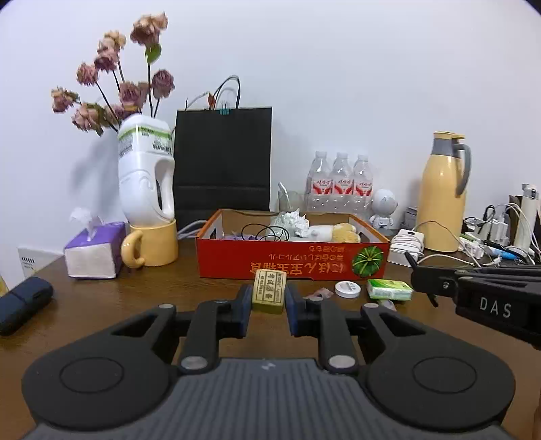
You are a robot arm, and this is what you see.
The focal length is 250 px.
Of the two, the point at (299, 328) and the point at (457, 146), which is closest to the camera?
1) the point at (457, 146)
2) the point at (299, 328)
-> 2
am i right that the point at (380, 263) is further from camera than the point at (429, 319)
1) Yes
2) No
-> 1
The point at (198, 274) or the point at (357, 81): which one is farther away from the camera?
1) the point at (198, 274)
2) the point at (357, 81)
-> 2
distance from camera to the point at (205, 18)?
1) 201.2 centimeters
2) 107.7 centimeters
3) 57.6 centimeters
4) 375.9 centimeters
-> 3
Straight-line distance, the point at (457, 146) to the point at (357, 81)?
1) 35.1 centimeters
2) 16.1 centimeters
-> 1
